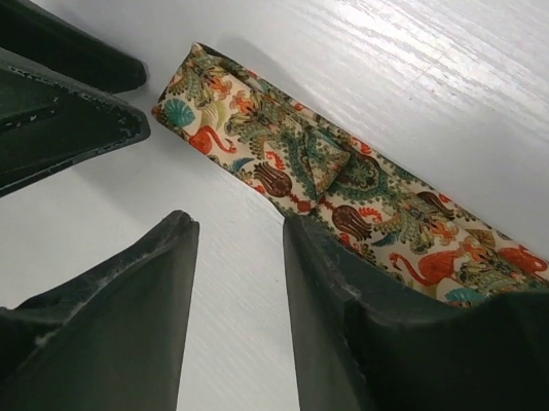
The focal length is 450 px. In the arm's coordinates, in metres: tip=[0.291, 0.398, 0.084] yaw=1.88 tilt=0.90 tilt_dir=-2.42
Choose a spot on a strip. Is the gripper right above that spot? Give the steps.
Strip: pixel (312, 167)
Going straight down, the gripper lands at: (289, 202)
Error right in the image ~ 0.009 m
Error up in the image ~ 0.015 m
Image right, in the arm's axes = (cos(yaw), sin(yaw)) = (cos(1.88), sin(1.88)) = (-0.304, 0.953)
Image up, in the arm's axes = (-sin(yaw), cos(yaw)) = (-0.953, -0.304)
Move = error right * image right + error up * image up = 0.009 * (-0.304, 0.953) + 0.015 * (-0.953, -0.304) = (-0.017, 0.004) m
Goal = tip + move = (0.291, 0.398) + (-0.017, 0.004) = (0.274, 0.402) m
Distance to move = sqrt((-0.017)**2 + 0.004**2) = 0.017 m
Lined up (within 0.02 m)? 0.017 < 0.02, so yes
